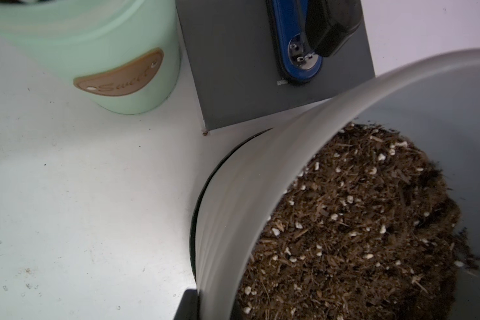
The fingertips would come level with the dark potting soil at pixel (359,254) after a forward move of 5cm.
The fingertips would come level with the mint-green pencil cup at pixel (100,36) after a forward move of 5cm.
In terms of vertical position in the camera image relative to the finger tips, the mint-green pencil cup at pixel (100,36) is further up.
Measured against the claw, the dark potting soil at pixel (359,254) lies right.
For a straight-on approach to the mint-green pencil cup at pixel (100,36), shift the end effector 5cm left and 10cm up.
